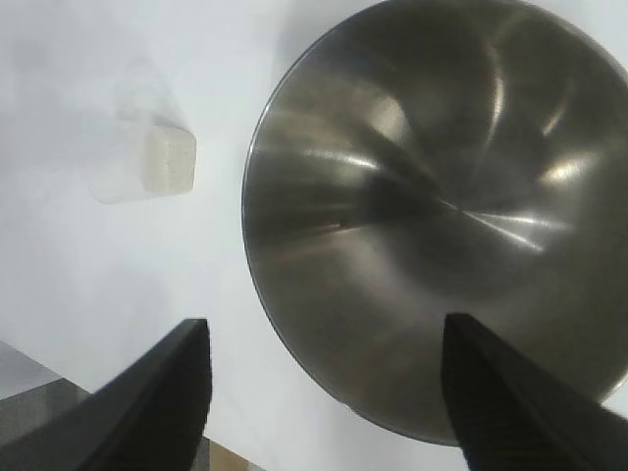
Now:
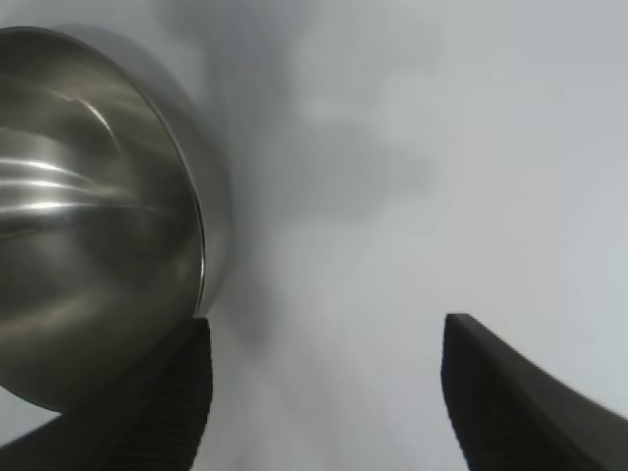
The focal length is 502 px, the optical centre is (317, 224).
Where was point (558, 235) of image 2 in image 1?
out of view
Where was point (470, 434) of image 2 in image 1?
on the gripper
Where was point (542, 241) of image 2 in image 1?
out of view
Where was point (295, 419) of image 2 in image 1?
hidden
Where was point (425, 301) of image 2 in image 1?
out of view
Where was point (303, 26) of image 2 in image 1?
out of view
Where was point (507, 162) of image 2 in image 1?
out of view
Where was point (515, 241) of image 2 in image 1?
out of view
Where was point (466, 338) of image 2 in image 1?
on the gripper
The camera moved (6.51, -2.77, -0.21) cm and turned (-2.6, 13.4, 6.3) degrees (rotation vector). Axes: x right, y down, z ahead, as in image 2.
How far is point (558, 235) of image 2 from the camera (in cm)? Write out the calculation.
Match in image 1: out of view, so can't triangulate
Depth ≈ 25.3 cm
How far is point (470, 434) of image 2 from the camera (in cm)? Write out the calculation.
Match in image 1: it moves with the camera, so can't triangulate
Depth ≈ 10.4 cm
